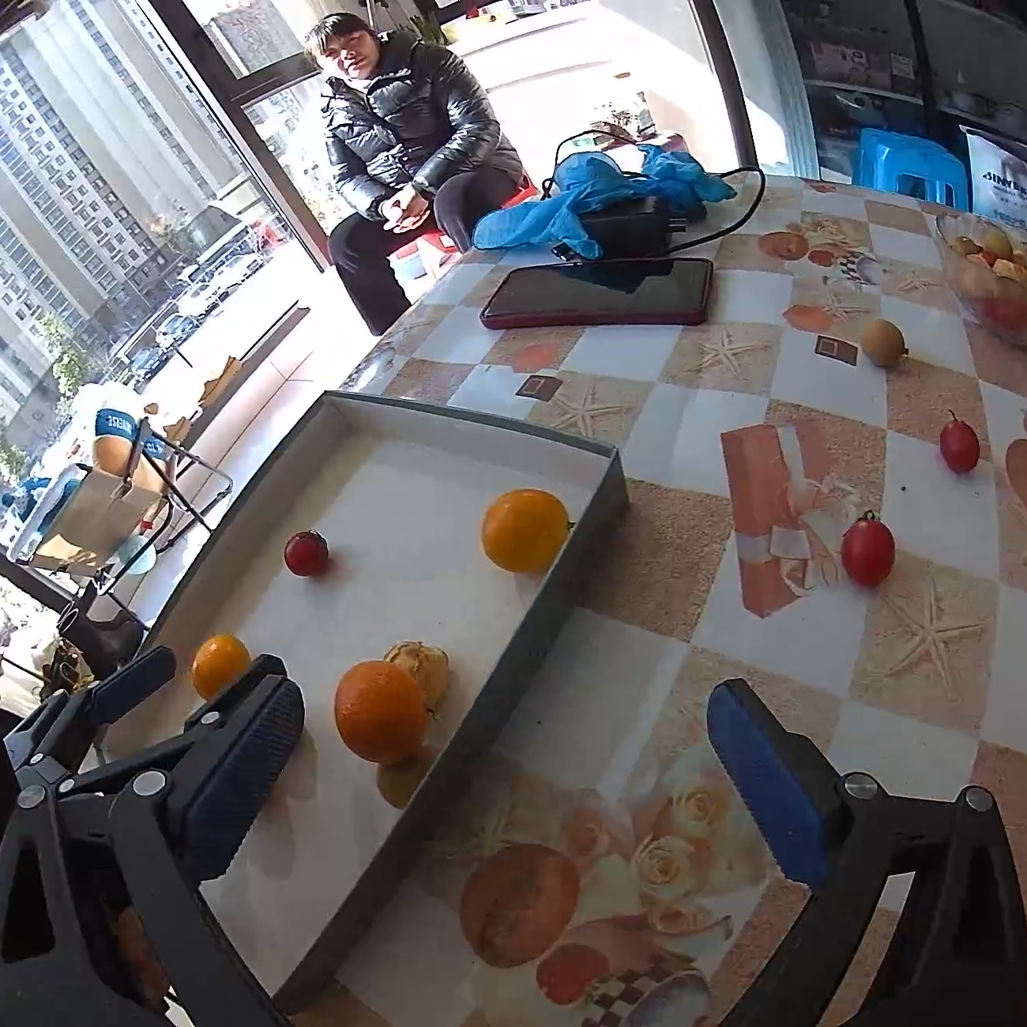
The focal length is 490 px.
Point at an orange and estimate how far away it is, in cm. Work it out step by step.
Position in the image: (526, 525)
Edges: (526, 489), (526, 573)
Span in pixels = 573 - 489 = 84 px
Real span ≈ 3.3 cm
Distance = focal length · real span / span in pixels = 490 · 3.3 / 84 = 19.2 cm
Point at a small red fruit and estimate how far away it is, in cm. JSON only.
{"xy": [868, 547], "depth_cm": 13.8}
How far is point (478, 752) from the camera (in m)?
0.166
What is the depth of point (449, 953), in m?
0.132
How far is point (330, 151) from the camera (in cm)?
100.1
